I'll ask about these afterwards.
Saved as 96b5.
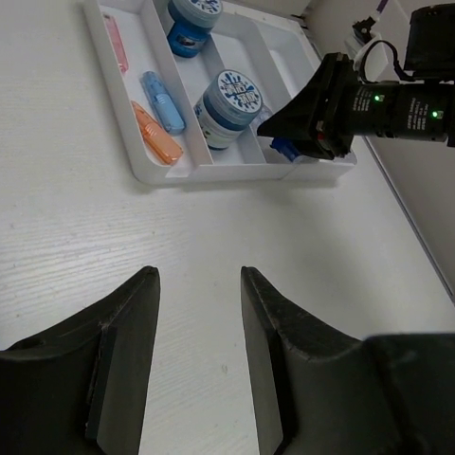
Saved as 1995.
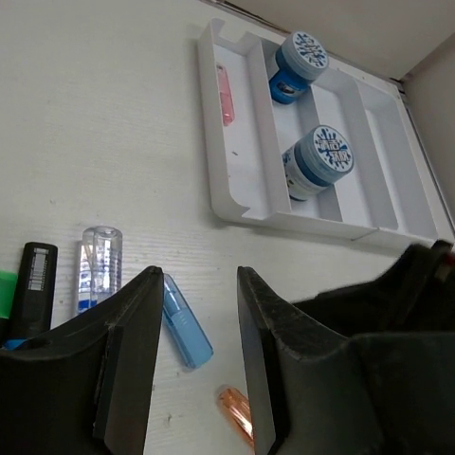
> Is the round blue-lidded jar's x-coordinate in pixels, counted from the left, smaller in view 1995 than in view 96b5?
no
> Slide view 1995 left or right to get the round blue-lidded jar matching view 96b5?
left
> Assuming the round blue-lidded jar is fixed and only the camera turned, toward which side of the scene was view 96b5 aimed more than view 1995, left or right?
right
